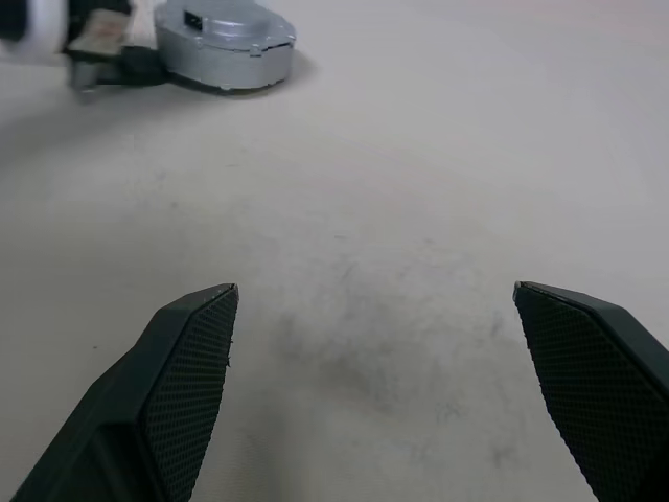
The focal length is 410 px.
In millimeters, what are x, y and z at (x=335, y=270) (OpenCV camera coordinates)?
(2, 8, 177)

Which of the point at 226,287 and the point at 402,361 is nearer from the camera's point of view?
the point at 226,287

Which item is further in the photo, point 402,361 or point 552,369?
point 402,361

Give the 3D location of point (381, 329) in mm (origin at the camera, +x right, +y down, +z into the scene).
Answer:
(20, 30, 161)

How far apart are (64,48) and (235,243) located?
13.0 centimetres

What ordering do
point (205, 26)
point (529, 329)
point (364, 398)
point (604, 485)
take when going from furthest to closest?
point (205, 26)
point (364, 398)
point (529, 329)
point (604, 485)

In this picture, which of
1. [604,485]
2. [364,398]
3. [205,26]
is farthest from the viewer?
[205,26]

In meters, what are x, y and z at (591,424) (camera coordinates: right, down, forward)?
(0.047, 0.031, 0.074)

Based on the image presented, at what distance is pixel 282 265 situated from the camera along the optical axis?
6.98 inches

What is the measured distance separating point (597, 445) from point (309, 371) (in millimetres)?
93

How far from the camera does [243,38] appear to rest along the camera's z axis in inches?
9.74

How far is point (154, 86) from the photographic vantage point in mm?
265

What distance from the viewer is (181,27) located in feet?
0.796

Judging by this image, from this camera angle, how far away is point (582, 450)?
76mm

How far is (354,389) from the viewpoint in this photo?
14.4cm

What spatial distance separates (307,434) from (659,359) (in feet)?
0.328

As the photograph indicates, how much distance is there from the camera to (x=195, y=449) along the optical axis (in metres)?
0.074

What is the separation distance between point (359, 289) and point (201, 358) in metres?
0.102

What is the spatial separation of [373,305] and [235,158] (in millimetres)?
115

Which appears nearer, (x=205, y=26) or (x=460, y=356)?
(x=460, y=356)

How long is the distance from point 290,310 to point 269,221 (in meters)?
0.050

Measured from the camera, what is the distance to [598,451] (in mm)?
72

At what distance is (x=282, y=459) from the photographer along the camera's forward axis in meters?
0.126
